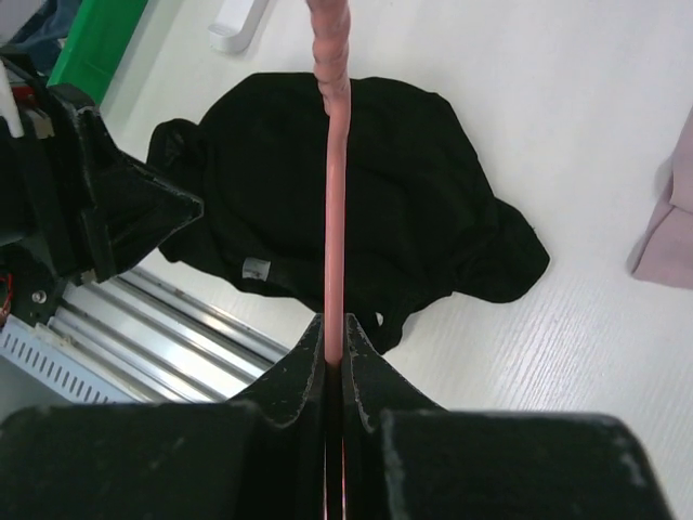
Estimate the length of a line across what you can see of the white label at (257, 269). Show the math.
True span ≈ 2.3 cm
Endpoints: (242, 267), (269, 271)
Span in the image = √((269 - 242)² + (271 - 267)²) = 27 px
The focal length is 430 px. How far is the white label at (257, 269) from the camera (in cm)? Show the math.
Distance from the camera = focal length · true span / span in the image = 430 · 2.3 / 27 = 36.6 cm
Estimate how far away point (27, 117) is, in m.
0.169
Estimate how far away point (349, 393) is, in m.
0.082
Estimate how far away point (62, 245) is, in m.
0.205
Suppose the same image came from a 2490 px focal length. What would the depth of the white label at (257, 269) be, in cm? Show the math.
Distance from the camera = focal length · true span / span in the image = 2490 · 2.3 / 27 = 212.1 cm
